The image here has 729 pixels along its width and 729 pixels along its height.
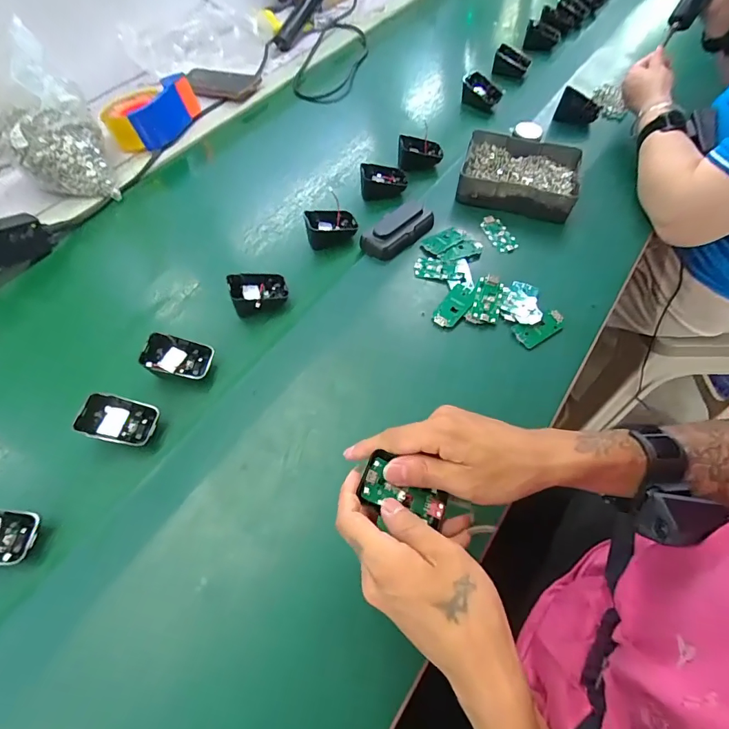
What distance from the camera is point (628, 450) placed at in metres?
0.316

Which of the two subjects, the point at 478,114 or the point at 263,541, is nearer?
the point at 263,541

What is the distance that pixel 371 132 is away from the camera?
108.1 centimetres

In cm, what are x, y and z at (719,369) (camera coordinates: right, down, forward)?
(69.8, 1.0, 82.9)

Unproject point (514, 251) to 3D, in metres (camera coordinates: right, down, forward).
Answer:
(0.201, -0.151, 0.565)

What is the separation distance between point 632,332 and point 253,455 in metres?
0.752

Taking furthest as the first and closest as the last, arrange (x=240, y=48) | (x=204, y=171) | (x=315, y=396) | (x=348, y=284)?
1. (x=240, y=48)
2. (x=204, y=171)
3. (x=348, y=284)
4. (x=315, y=396)

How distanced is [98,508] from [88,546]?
3.3cm

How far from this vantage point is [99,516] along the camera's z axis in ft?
1.312

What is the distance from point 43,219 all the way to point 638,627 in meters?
0.855

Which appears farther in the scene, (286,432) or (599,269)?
(599,269)

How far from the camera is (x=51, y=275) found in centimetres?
59.3

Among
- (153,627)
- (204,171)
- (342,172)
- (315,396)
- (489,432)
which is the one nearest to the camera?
(489,432)

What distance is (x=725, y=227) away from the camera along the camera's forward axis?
1.759ft

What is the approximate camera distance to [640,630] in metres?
0.335

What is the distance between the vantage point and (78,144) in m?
0.622

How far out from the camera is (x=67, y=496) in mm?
414

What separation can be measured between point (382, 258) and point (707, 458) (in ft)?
1.288

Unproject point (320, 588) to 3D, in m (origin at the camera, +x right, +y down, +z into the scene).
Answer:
(-0.039, 0.197, 0.371)

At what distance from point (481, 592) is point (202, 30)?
1.093 meters

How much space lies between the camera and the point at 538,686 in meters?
0.440

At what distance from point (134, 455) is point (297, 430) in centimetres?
17.1

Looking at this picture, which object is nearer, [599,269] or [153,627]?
[153,627]
